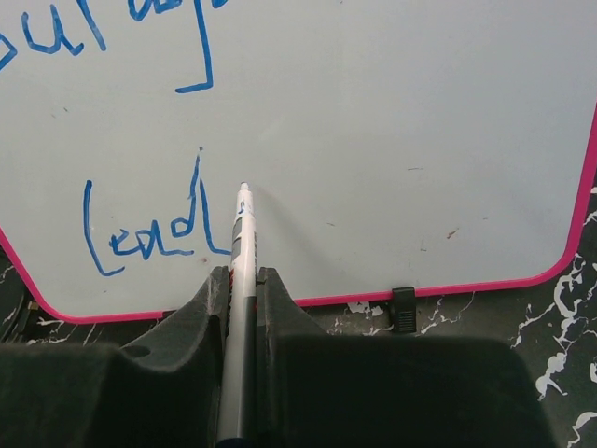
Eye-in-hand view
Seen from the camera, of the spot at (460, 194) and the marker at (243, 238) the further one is the spot at (460, 194).
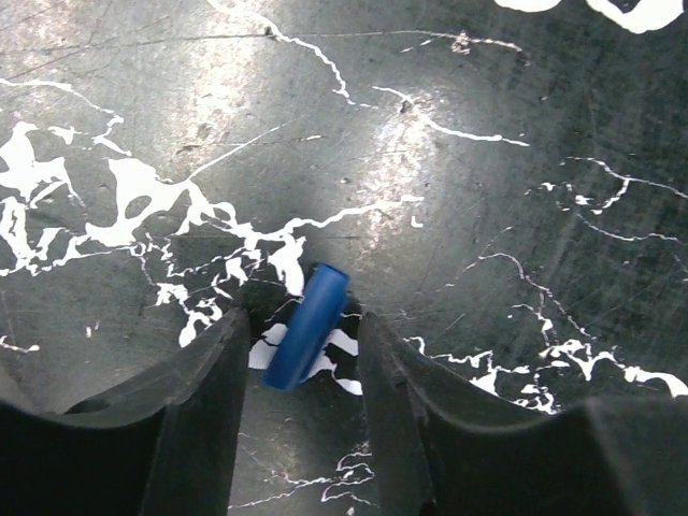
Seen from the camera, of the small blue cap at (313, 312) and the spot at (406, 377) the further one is the small blue cap at (313, 312).
